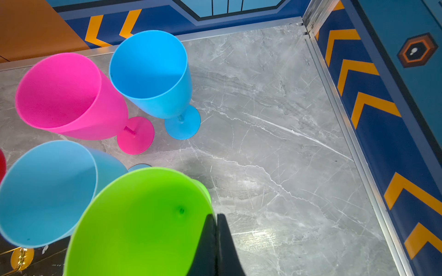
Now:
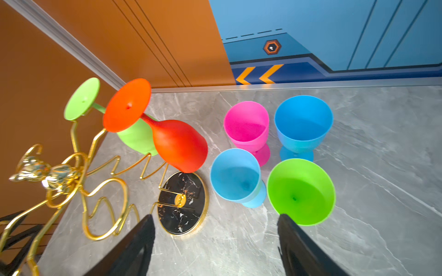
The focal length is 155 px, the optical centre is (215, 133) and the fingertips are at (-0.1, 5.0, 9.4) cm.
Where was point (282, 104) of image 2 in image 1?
[117, 51]
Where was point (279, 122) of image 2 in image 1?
[118, 79]
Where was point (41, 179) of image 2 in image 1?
out of view
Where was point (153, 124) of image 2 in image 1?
out of view
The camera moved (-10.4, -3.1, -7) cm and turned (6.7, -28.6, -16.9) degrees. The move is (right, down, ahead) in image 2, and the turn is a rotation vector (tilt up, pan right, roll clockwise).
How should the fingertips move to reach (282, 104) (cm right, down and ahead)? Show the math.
Match in image 1: (117, 51)
Lens distortion: small
Without the rotation = (117, 51) rotated by (-6.7, 28.6, 16.9) degrees = (226, 71)
Shift in x = 226 - 282 = -56 px
Pixels from centre = 226 - 215 = 11 px
Depth = (focal length * move right - pixels from centre * move ahead) / shift = (155 * (-10.4) - 11 * (-7)) / (-56) = (-1612 - (-77)) / (-56) = -1535 / (-56) = 27.4 cm
Right of the camera ~ 11.8 cm
Down from the camera ~ -4.7 cm
Offset = (right, down, depth) - fingertips = (11.8, -4.7, 27.4) - (-0.1, 5.0, 9.4) = (11.9, -9.7, 18.0) cm
Between the fingers? no
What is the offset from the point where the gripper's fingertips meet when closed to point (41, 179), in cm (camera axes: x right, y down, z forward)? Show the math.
Match in image 1: out of view, so can't triangulate
Depth by eye ~ 17.6 cm
Right of the camera ~ -19.8 cm
Down from the camera ~ 4.9 cm
Offset = (right, down, depth) - fingertips = (-19.8, 4.9, 17.6) - (-0.1, 5.0, 9.4) = (-19.7, -0.1, 8.2) cm
Between the fingers? no
